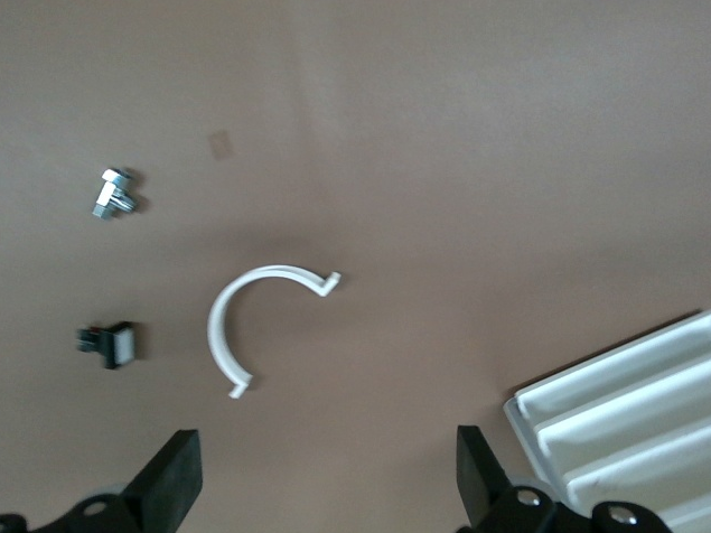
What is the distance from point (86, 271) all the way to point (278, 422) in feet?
0.97

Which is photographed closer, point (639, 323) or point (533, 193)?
point (533, 193)

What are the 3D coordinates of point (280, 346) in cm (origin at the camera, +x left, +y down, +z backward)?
(9.2, 9.8, -53.2)

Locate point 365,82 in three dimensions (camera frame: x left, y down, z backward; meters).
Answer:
(-0.011, -0.195, -0.460)

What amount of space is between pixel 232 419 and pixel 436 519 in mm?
310

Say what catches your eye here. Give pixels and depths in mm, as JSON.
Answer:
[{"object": "black clip", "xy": [113, 340], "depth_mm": 504}, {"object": "curved strip", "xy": [220, 323], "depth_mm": 518}]

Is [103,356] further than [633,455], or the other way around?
[103,356]

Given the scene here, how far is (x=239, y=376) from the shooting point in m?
0.52

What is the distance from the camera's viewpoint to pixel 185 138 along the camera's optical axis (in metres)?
0.48

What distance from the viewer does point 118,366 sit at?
0.52 m

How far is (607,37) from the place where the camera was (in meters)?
0.45

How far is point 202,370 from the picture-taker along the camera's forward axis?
21.31 inches

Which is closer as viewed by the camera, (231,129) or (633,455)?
(633,455)

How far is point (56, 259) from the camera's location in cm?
51.1

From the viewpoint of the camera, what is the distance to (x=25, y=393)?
1.814 ft

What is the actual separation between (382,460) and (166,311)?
1.100 ft

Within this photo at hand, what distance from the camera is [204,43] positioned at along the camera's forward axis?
0.45 meters

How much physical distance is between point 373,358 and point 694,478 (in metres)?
0.33
